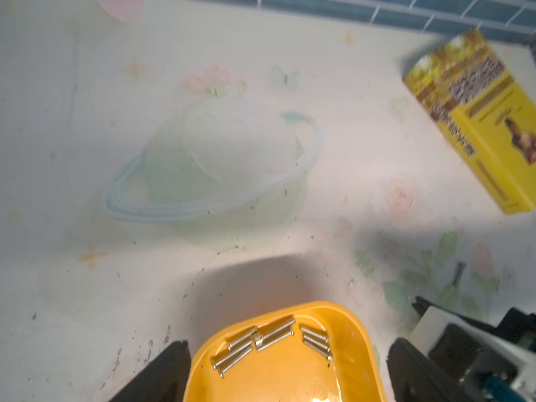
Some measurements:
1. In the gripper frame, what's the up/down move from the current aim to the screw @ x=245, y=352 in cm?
Down 13.8 centimeters.
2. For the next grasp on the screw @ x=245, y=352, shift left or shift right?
Left.
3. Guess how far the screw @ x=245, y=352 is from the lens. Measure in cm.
About 23.6 centimeters.
